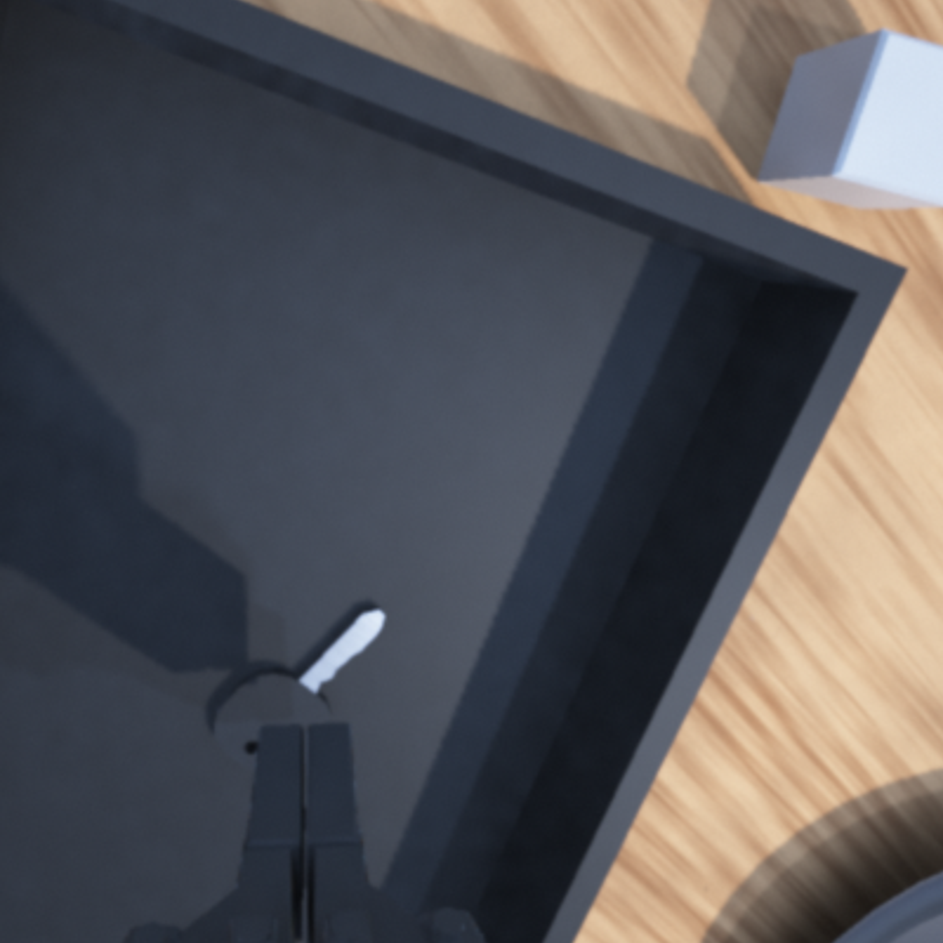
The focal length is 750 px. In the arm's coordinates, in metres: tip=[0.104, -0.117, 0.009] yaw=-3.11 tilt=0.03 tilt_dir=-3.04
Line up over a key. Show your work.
Key: pixel (286, 694)
Going straight down, the gripper lands at: (304, 700)
Gap right in the image ≈ -0.005 m
Gap up in the image ≈ 0.002 m
Image right, in the arm's axes = (cos(yaw), sin(yaw)) = (cos(-3.11), sin(-3.11)) = (-1.000, -0.032)
Image up, in the arm's axes = (-sin(yaw), cos(yaw)) = (0.032, -1.000)
Move = gap right × image right + gap up × image up = -0.005 × (-1.000, -0.032) + 0.002 × (0.032, -1.000) = (0.005, -0.002) m
Target = tip + move = (0.104, -0.117) + (0.005, -0.002) = (0.109, -0.119) m
Distance to move = √(0.005² + (-0.002)²) = 0.005 m
Lined up before the move (within 0.02 m)? 0.005 < 0.02, so yes
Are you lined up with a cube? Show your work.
Cube: pixel (880, 121)
Going straight down, the gripper lands at: (304, 700)
Gap right in the image ≈ 0.108 m
Gap up in the image ≈ 0.133 m
Image right, in the arm's axes = (cos(yaw), sin(yaw)) = (cos(-3.11), sin(-3.11)) = (-1.000, -0.032)
Image up, in the arm's axes = (-sin(yaw), cos(yaw)) = (0.032, -1.000)
Move = gap right × image right + gap up × image up = 0.108 × (-1.000, -0.032) + 0.133 × (0.032, -1.000) = (-0.104, -0.136) m
Target = tip + move = (0.104, -0.117) + (-0.104, -0.136) = (0.000, -0.253) m
Distance to move = √((-0.104)² + (-0.136)²) = 0.171 m
Lined up (within 0.02 m)? 0.171 ≥ 0.02, so no
